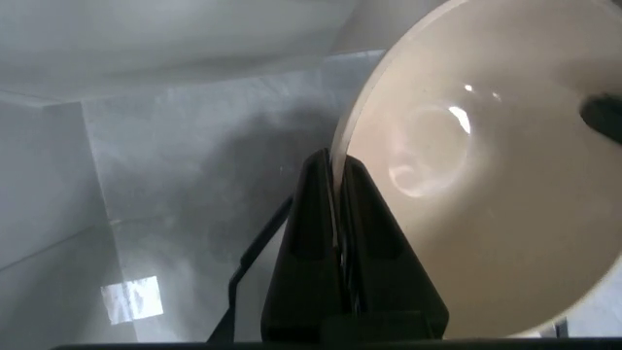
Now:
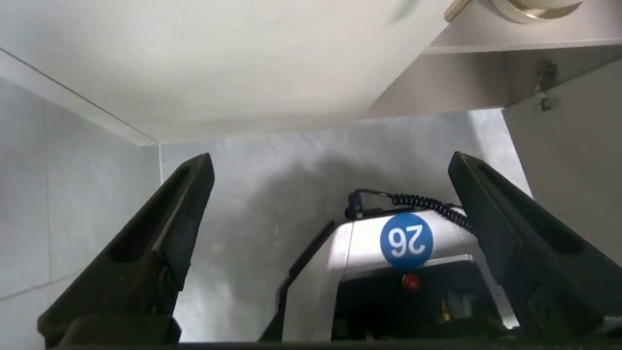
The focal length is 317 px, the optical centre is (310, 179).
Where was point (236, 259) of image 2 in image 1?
[194, 231]
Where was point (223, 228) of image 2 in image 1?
[174, 198]
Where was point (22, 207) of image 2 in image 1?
out of view
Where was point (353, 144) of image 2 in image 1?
[329, 88]
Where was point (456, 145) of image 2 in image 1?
hidden
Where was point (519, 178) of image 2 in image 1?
hidden
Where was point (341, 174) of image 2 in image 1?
[315, 127]
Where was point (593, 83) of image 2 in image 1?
out of view
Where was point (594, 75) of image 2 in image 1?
out of view
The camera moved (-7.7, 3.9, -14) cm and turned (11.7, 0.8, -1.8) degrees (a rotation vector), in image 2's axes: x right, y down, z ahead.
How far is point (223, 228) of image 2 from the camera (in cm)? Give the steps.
Same point in image 1: (174, 198)
Lens distortion: small
Corrected for the turn = (174, 198) rotated by (-11.7, -0.8, 1.8) degrees = (163, 260)
Shift in x = 163 - 223 = -60 px
Pixels from centre = 163 - 310 = -147 px
Depth = (focal length * move right - pixels from centre * move ahead) / shift = (317 * (-7.7) - (-147) * (-14)) / (-60) = (-2440.9 - 2058) / (-60) = -4498.9 / (-60) = 75.0 cm
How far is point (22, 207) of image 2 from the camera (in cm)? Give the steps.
Same point in image 1: out of view, so can't triangulate
Estimated depth: about 29.3 cm
